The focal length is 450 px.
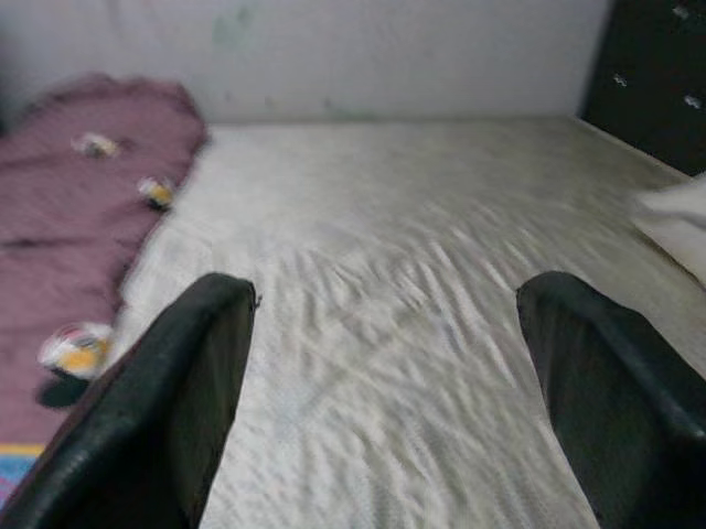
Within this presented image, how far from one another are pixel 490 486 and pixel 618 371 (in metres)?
0.436

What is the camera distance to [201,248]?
0.791m

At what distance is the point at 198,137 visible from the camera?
1176 millimetres

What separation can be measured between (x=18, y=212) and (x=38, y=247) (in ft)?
0.556

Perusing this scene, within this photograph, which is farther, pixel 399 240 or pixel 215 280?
pixel 399 240

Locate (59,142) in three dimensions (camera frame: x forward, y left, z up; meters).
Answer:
(1.065, 0.704, 0.282)

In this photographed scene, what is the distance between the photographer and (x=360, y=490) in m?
0.437

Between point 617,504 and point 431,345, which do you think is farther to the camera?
point 431,345

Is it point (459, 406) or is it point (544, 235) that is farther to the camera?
point (544, 235)

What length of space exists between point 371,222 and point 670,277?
51.9 centimetres

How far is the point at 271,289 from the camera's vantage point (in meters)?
0.697

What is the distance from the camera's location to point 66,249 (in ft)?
2.407

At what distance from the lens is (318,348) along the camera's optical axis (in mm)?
593

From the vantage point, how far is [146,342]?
6.9 cm

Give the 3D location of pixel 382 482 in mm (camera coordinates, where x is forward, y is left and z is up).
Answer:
(444, -27, -219)

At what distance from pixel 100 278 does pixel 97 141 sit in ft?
1.946

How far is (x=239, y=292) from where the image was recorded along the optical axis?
91 mm

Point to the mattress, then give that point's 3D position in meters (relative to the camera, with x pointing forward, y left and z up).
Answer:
(419, 331), at (0.624, -0.090, -0.098)
